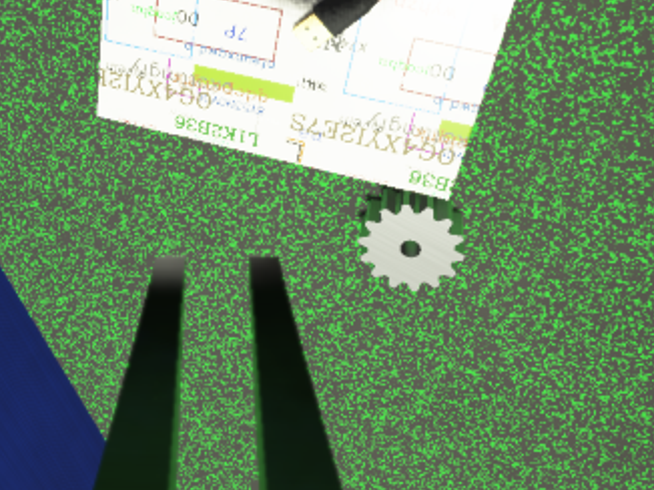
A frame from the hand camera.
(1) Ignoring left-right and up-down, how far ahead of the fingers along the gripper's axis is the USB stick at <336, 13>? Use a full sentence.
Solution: To be level with the USB stick at <336, 13>, the gripper must still advance 14.2cm.
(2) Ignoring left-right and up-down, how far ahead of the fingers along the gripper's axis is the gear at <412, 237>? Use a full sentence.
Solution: To be level with the gear at <412, 237>, the gripper must still advance 16.2cm.
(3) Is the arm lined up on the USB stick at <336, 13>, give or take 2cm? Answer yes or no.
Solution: no
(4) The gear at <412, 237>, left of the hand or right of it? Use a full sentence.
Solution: The gear at <412, 237> is positioned to the gripper's right.
